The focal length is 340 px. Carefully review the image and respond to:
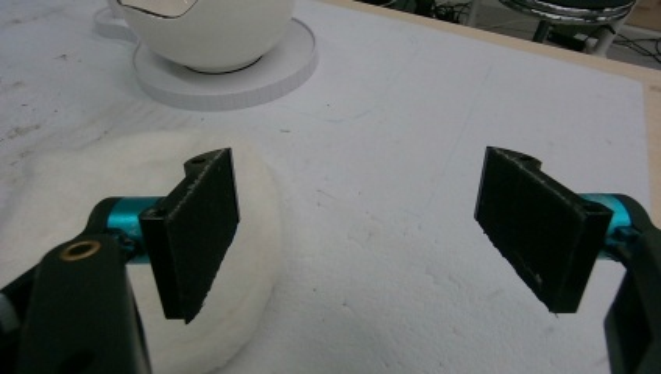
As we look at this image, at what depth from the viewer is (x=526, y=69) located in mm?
314

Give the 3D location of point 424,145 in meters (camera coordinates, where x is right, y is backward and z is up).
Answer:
(0.069, -0.243, 0.030)

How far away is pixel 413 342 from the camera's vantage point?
15.5cm

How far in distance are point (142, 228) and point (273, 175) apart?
0.15 metres

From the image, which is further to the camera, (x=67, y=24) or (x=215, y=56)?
(x=67, y=24)

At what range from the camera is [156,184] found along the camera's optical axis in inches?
8.46

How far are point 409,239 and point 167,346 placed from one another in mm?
132

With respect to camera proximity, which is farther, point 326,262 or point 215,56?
point 215,56

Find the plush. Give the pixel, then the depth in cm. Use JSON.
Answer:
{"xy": [95, 187], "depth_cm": 21.4}

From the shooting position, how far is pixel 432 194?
213 millimetres

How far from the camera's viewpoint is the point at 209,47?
240 millimetres

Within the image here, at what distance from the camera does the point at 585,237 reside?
0.242ft

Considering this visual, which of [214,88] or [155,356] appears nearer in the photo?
[155,356]

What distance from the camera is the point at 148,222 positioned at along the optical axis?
0.07 m

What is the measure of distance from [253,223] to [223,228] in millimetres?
97

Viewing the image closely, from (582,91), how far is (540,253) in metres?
0.28

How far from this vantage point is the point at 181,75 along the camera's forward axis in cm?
27.6

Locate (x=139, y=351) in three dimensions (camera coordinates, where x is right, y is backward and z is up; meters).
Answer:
(-0.026, -0.047, -0.023)
